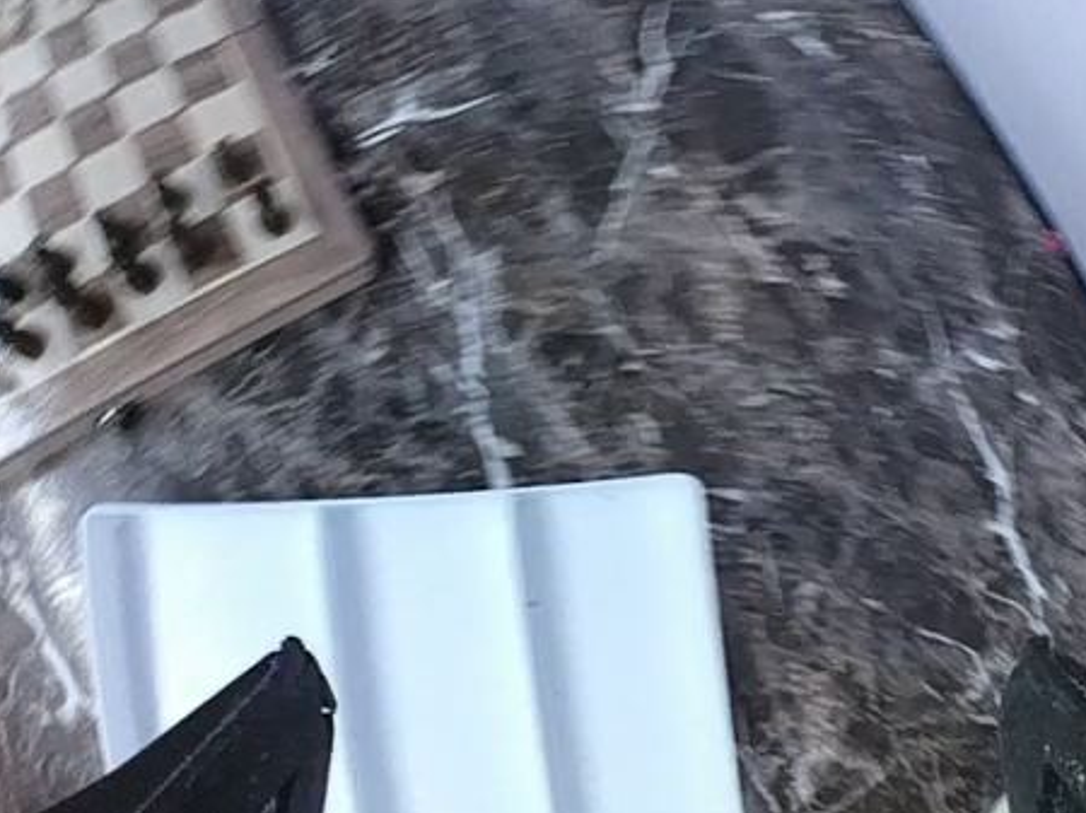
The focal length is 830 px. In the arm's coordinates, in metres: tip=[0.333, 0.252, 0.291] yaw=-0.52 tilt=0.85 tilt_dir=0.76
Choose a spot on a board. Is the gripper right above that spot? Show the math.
Board: at (131, 206)
Going straight down, the gripper lands at: (479, 623)
Offset right in the picture ≈ -0.178 m
Offset up in the picture ≈ 0.170 m
Picture right, in the arm's axes = (cos(yaw), sin(yaw)) = (cos(-0.52), sin(-0.52)) = (0.868, -0.497)
Picture up, in the arm's axes = (-sin(yaw), cos(yaw)) = (0.497, 0.868)
Move = offset right × picture right + offset up × picture up = -0.178 × (0.868, -0.497) + 0.170 × (0.497, 0.868) = (-0.070, 0.236) m
Goal = tip + move = (0.333, 0.252) + (-0.070, 0.236) = (0.263, 0.488) m
Length of the move = √((-0.070)² + 0.236²) = 0.246 m
Lined up (within 0.02 m)? 0.246 ≥ 0.02, so no
